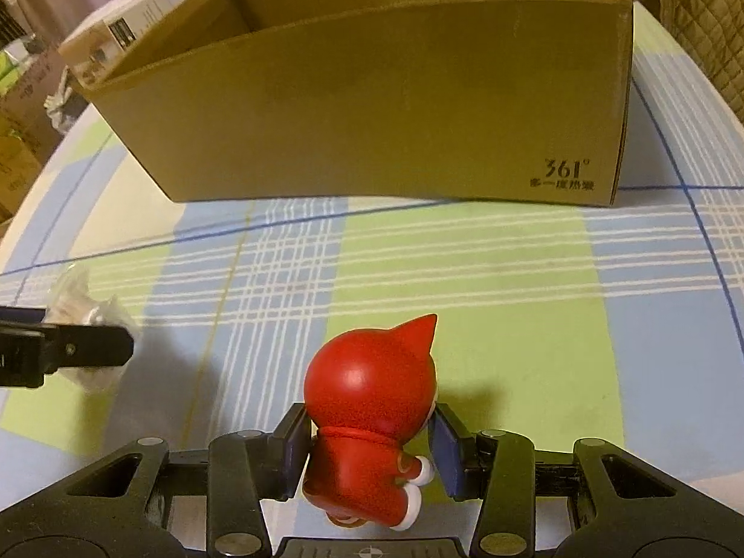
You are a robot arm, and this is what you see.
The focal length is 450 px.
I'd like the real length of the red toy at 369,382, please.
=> 0.055 m.
